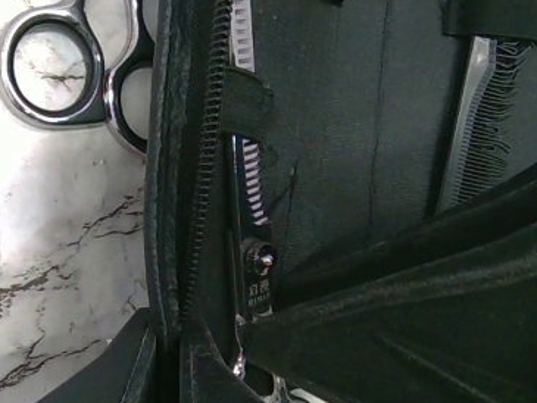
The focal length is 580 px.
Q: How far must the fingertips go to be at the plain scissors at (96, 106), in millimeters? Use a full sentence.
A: The distance separating the plain scissors at (96, 106) from the fingertips is 60mm.
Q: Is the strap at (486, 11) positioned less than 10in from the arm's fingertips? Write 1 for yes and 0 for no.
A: 1
